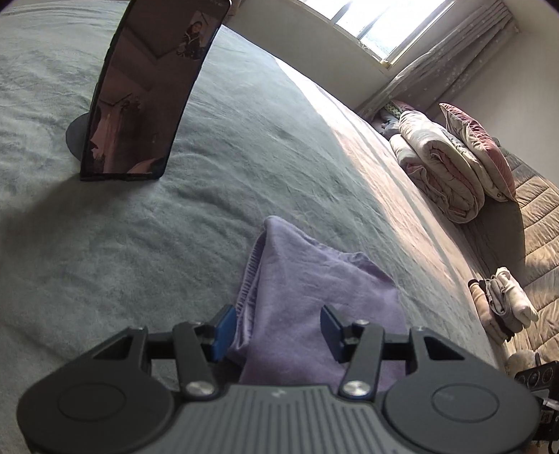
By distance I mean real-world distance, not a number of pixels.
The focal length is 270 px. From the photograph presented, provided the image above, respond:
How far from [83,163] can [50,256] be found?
3.09 inches

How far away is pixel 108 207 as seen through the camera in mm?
160

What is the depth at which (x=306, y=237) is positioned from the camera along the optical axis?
24.6 centimetres

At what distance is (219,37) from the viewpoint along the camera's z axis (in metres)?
0.867

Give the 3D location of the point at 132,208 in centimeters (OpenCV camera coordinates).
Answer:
(-10.6, -1.5, 17.3)

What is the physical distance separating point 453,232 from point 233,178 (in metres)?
1.112

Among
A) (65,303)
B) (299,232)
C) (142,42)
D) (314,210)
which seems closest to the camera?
(65,303)

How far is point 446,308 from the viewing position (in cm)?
42.1

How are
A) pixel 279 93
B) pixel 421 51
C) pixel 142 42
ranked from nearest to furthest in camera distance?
pixel 142 42, pixel 279 93, pixel 421 51

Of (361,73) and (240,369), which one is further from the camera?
(361,73)

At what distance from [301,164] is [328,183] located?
0.057 metres

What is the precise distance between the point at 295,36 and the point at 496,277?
2.424 meters

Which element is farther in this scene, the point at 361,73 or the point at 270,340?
the point at 361,73

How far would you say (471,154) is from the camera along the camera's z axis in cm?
106.1

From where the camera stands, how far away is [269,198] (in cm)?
28.3

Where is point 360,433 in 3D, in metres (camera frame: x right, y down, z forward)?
(0.017, 0.042, 0.041)

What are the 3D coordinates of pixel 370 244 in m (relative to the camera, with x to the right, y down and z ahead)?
(0.132, 0.024, 0.374)

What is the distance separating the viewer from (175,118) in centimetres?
19.2

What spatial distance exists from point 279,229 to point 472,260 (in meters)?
1.088

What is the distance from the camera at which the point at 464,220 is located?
3.655ft

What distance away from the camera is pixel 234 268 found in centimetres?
19.4

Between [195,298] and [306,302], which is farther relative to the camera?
[306,302]

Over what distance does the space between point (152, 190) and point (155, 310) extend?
10.3 centimetres
